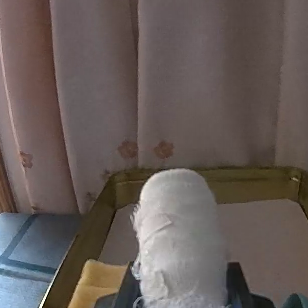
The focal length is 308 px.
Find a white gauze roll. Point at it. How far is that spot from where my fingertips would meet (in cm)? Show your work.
Where the fingertips would meet: at (183, 272), depth ≈ 13.1 cm
White gauze roll: at (180, 248), depth ≈ 10.7 cm
Forward = object depth - fingertip depth = 10.7 - 13.1 = -2.4 cm
Right of the fingertips ≈ -0.1 cm
Down from the fingertips ≈ -1.5 cm
Straight-line distance = √(forward² + right² + down²) = √((-2.4)² + (-0.1)² + (-1.5)²) = 2.8 cm
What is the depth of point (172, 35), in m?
0.224
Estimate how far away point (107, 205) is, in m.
0.292
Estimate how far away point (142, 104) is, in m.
0.261
